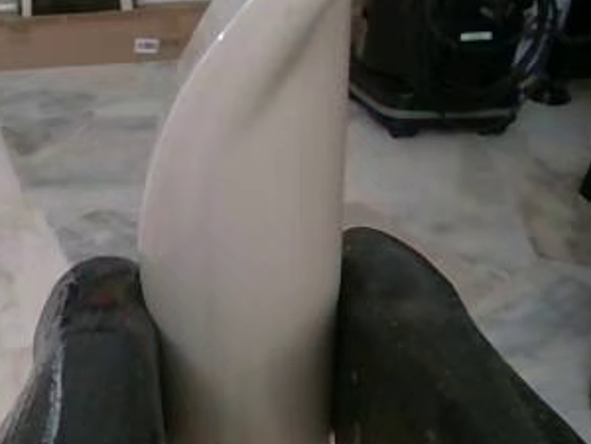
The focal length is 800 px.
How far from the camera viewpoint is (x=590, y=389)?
102.7 cm

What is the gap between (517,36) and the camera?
4.709 ft

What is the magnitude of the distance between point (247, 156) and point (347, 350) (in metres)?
0.023

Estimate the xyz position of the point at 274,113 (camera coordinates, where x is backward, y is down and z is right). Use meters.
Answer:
(-0.071, -0.009, -0.002)

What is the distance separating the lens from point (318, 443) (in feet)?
0.298

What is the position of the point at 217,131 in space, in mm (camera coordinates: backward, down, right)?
(-71, -8, -7)

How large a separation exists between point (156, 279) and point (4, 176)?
128.5 cm

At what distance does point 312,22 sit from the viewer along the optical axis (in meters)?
0.067

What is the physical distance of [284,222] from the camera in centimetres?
7.7

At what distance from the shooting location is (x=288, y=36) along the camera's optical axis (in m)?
0.067

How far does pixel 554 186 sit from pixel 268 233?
4.572 feet

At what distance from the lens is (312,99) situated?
73 mm

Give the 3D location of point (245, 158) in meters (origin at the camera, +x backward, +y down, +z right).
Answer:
(-0.072, -0.006, -0.005)

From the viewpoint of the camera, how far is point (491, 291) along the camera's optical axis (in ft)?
3.827

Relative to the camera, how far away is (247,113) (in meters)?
0.070
